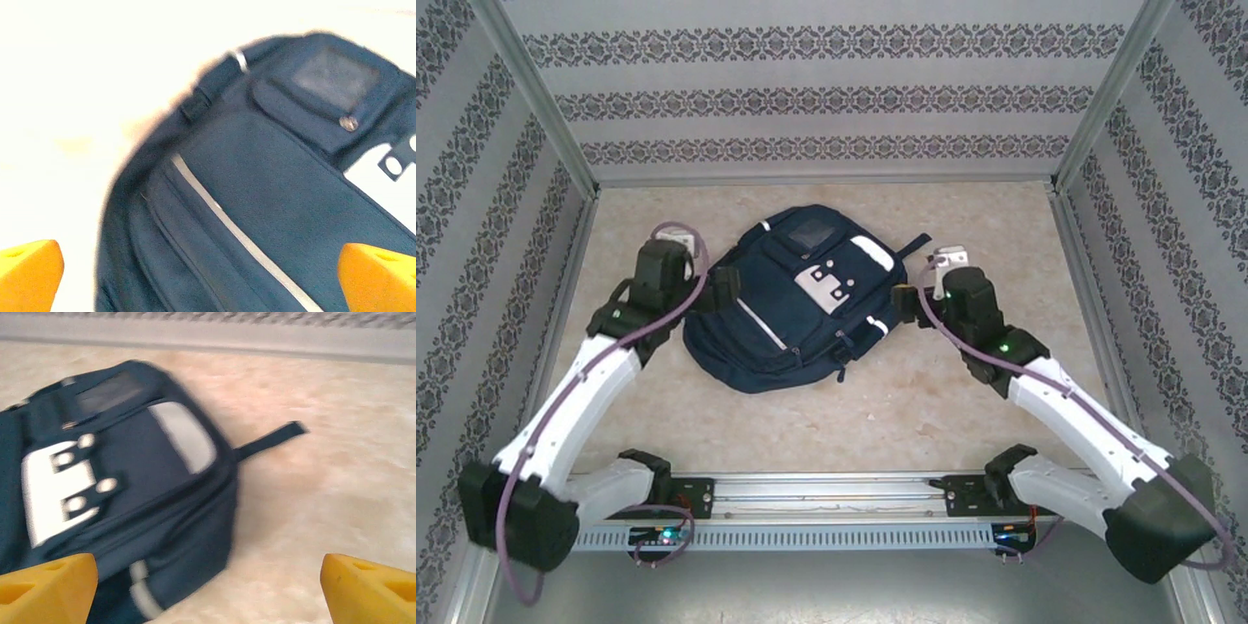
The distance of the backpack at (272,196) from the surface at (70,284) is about 8.4 inches.
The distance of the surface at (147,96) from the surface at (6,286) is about 12.6 inches.
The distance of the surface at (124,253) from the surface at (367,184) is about 8.9 inches.
